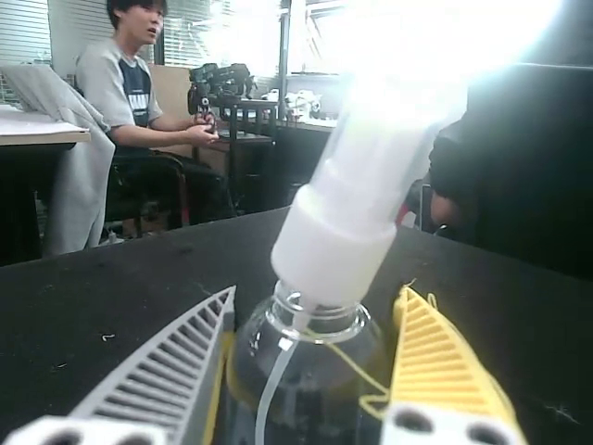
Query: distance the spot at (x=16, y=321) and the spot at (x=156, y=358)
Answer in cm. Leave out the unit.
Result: 19.2
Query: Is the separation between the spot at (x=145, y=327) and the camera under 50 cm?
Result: yes
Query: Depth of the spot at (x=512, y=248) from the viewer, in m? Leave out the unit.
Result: 0.552
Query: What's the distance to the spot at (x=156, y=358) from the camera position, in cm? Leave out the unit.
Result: 9.4
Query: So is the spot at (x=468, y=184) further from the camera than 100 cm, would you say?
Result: no
